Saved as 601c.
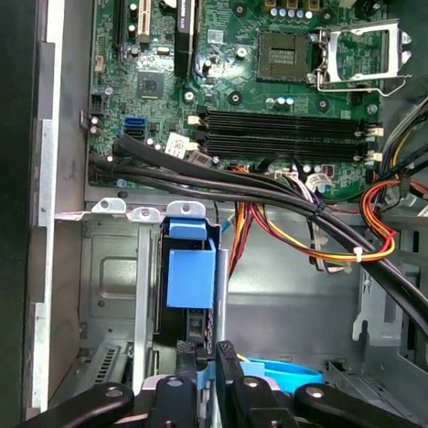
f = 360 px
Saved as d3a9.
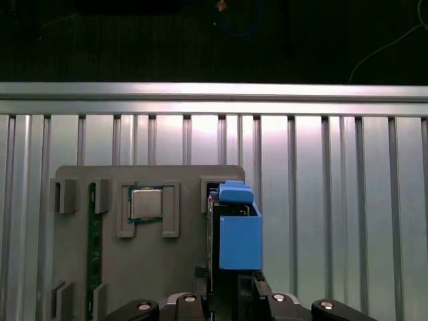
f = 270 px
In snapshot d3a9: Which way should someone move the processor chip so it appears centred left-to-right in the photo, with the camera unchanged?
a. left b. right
b.
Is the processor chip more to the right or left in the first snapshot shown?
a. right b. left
a.
